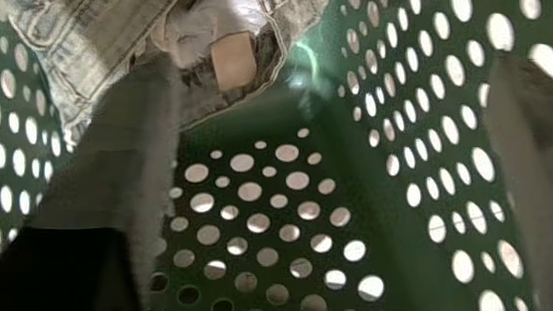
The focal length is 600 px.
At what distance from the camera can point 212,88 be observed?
41.4 centimetres

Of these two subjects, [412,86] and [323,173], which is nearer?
[412,86]

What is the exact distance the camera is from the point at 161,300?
403 millimetres

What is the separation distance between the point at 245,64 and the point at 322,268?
14.7 cm

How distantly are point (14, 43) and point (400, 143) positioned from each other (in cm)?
25.5

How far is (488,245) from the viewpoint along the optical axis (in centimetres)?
32.4

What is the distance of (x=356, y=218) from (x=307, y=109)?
11.5 cm

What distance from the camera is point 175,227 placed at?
0.438 m

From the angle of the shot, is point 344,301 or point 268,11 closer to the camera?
point 268,11

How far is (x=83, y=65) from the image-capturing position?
358mm

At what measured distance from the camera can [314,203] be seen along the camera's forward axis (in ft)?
1.476

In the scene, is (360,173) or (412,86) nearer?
(412,86)

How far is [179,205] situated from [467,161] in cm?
22.6

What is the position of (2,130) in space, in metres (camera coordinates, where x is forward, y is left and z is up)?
(0.336, 0.154, 0.015)

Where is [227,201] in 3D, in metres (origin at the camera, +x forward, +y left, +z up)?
(0.457, 0.038, -0.033)

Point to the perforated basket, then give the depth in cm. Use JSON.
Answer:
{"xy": [283, 244], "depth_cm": 42.9}

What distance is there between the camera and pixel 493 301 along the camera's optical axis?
0.331 m

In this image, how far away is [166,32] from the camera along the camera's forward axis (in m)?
0.386
